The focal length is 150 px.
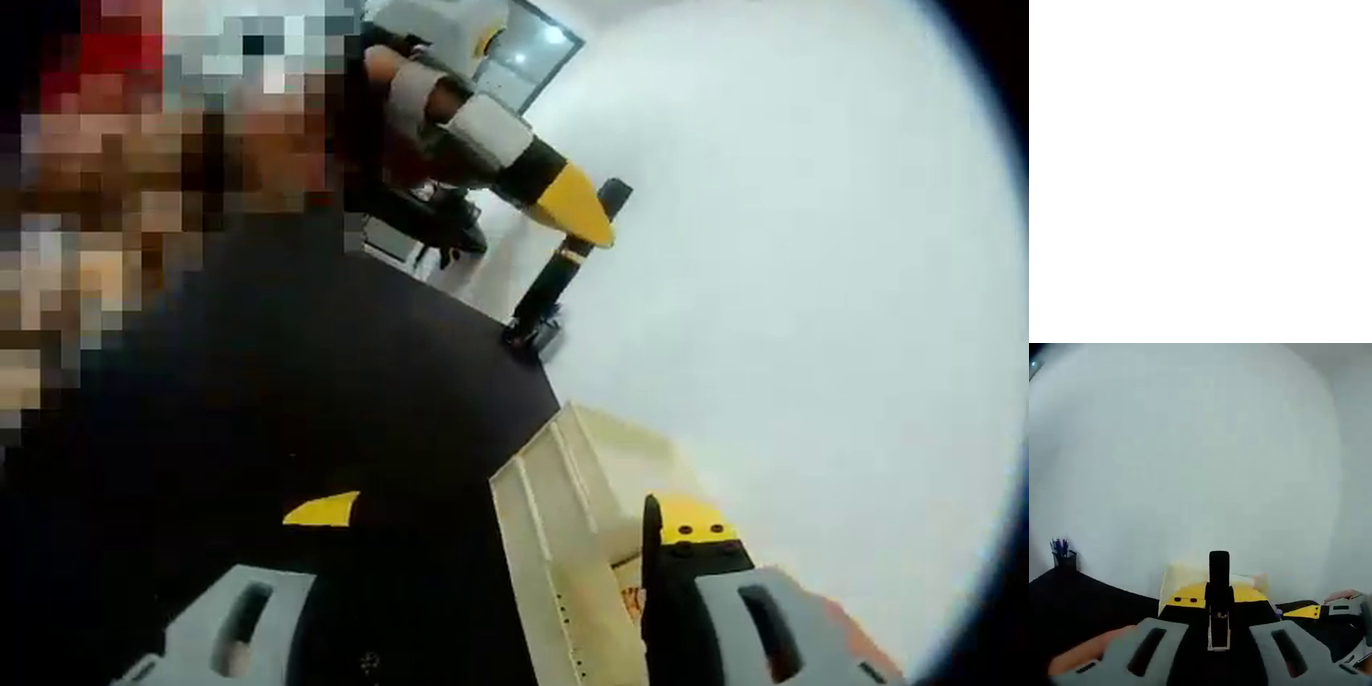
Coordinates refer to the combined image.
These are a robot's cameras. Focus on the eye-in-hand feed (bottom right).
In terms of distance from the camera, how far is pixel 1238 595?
0.087 meters

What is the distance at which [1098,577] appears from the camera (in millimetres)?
425

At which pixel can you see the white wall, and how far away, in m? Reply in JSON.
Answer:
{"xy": [1200, 458], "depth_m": 0.427}

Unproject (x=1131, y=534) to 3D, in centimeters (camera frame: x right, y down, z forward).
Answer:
(-21.2, 5.9, 42.7)

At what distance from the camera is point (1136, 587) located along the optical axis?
0.444 metres

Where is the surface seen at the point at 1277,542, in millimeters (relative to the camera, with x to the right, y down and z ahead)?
(269, 98, 479)

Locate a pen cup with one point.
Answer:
(1063, 552)

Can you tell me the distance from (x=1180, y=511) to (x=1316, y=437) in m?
0.667

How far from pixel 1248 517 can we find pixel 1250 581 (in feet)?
0.669

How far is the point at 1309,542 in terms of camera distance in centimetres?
49.9

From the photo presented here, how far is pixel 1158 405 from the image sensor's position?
1.299 ft

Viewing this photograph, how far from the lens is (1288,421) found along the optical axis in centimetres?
44.3

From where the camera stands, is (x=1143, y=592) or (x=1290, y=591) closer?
(x=1143, y=592)

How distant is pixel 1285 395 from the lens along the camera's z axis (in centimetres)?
43.0

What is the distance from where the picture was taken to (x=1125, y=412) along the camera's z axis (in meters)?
0.385

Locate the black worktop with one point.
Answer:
[1079, 600]

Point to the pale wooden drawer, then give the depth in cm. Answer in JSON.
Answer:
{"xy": [1182, 576], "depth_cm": 40.3}

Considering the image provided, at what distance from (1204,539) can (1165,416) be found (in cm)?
41.1

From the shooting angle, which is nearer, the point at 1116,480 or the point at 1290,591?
the point at 1116,480

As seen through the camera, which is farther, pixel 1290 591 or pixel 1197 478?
pixel 1290 591

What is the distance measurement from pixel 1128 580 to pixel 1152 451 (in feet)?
1.370
